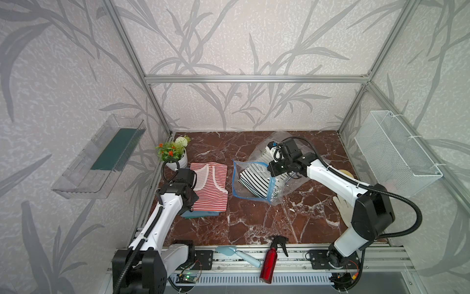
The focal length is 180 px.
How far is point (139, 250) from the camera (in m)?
0.406
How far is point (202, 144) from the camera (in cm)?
116.7
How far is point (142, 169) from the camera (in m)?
0.982
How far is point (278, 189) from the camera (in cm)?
94.7
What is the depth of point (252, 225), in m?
0.847
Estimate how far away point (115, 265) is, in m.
0.388
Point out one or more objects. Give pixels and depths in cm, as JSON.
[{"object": "red spray bottle", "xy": [270, 254], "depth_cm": 73.9}]
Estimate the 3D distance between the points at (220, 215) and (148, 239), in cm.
46.6
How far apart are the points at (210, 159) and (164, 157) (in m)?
0.265
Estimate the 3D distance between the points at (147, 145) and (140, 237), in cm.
71.3
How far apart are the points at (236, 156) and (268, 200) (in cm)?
38.8
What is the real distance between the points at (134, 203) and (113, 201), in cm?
14.8
